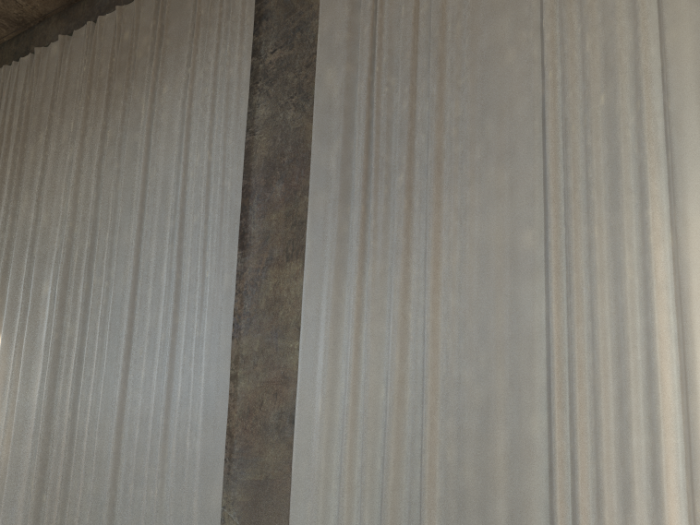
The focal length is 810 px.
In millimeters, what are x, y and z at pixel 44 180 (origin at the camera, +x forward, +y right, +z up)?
(11506, -4152, 1091)

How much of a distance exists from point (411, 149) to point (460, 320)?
1833 millimetres

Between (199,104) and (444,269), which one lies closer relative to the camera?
(444,269)

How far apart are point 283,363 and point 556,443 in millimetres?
3129

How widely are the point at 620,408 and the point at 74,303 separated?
6976 mm

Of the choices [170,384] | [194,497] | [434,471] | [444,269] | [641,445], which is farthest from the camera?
[170,384]

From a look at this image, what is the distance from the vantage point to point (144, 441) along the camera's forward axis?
28.7ft

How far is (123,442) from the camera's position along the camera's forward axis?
897 cm

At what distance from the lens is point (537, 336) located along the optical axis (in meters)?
6.49

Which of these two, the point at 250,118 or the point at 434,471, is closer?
the point at 434,471

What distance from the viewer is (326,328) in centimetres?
772

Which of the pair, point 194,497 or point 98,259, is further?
point 98,259

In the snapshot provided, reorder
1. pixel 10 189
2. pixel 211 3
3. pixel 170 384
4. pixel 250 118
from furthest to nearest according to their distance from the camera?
pixel 10 189 → pixel 211 3 → pixel 250 118 → pixel 170 384

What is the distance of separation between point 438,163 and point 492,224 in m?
0.90

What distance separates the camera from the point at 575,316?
6.30 meters

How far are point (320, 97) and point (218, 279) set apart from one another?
2199 millimetres

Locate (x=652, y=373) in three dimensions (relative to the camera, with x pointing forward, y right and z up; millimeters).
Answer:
(5810, 2216, -803)

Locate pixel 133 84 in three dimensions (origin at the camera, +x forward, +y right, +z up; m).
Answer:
(10.84, -2.74, 2.23)

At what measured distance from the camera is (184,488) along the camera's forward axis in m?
8.21

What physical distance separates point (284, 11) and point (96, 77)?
10.3 feet

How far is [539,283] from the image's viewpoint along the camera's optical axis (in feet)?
21.8

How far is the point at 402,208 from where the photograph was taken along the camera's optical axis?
765 centimetres

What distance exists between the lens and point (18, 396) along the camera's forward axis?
10.3 metres
